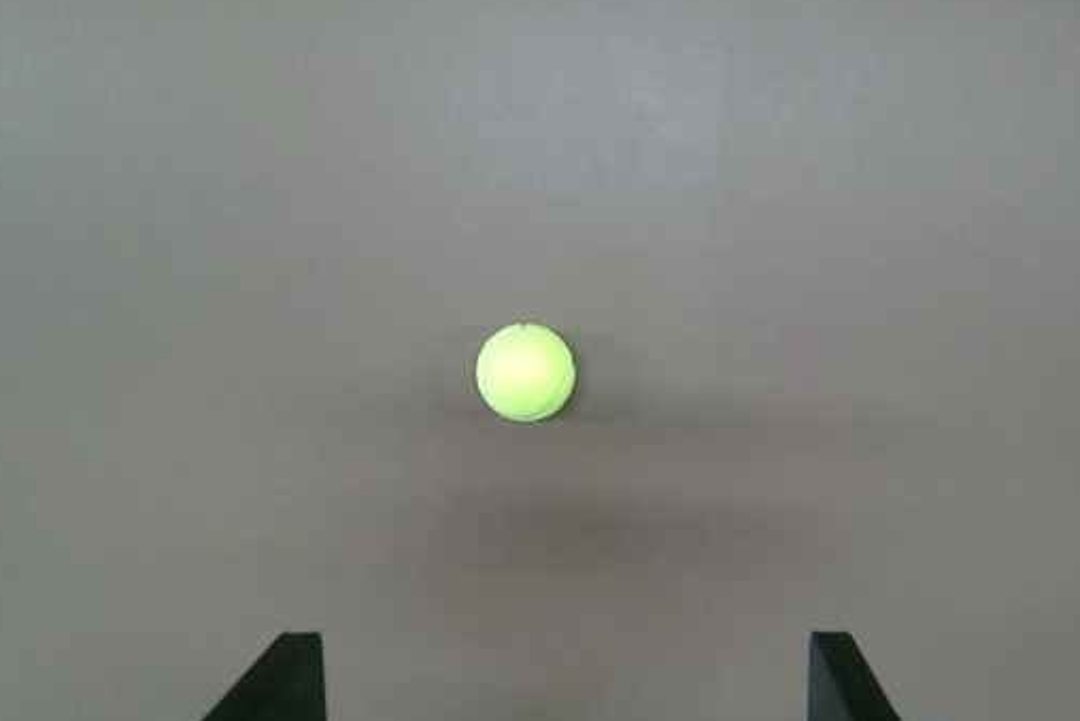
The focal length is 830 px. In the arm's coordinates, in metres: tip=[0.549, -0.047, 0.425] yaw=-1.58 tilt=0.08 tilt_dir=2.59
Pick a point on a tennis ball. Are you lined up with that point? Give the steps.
Tennis ball: pixel (526, 369)
Spot straight below the gripper: (633, 327)
Gap right in the picture ≈ -0.068 m
Gap up in the picture ≈ -0.019 m
Picture right, in the arm's axes = (cos(yaw), sin(yaw)) = (cos(-1.58), sin(-1.58)) = (-0.009, -1.000)
Picture up, in the arm's axes = (-sin(yaw), cos(yaw)) = (1.000, -0.009)
Move = gap right × picture right + gap up × picture up = -0.068 × (-0.009, -1.000) + (-0.019) × (1.000, -0.009) = (-0.018, 0.068) m
New position = tip + move = (0.549, -0.047) + (-0.018, 0.068) = (0.531, 0.021) m
Length of the move = √((-0.018)² + 0.068²) = 0.070 m
Lined up (within 0.02 m)? 0.070 ≥ 0.02, so no
